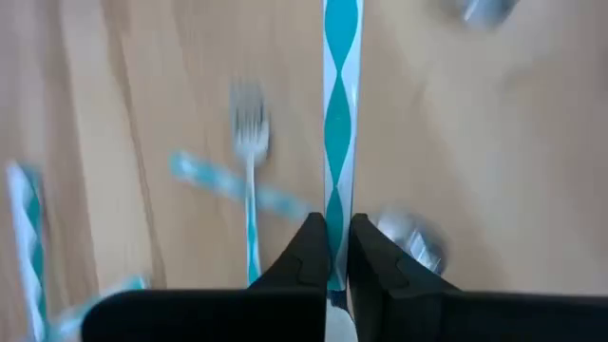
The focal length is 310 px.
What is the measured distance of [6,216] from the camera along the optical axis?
8.81 inches

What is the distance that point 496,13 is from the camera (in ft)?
0.637

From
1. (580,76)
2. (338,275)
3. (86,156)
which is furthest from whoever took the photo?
(86,156)

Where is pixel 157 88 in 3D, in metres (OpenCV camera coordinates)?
(-0.110, -0.062, 0.226)

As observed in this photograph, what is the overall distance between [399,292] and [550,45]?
0.207m

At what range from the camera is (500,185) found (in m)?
0.173

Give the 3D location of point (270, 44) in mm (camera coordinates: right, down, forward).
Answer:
(-25, -91, 218)

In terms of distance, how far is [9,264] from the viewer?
0.214 m

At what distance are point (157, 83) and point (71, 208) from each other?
10.8cm

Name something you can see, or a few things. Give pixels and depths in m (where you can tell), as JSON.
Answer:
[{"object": "teal-and-white handle", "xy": [339, 104]}, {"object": "patterned handle", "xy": [338, 195]}, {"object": "fork", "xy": [249, 142], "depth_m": 0.198}]

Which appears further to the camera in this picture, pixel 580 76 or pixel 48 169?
pixel 48 169

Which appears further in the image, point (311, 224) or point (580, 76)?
point (580, 76)

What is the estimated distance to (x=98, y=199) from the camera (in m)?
0.214

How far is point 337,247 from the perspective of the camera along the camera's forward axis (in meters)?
0.090

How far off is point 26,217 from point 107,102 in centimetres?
10.0

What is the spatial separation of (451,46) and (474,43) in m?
0.014

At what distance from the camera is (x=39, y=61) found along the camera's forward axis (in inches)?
9.89

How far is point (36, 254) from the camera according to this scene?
0.212 meters
